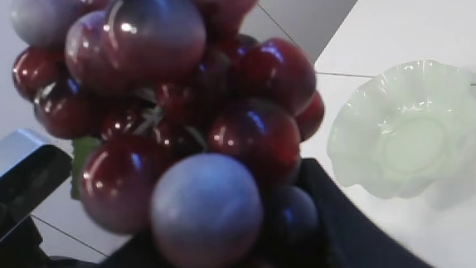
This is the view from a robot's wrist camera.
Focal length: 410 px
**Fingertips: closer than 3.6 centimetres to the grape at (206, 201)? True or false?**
false

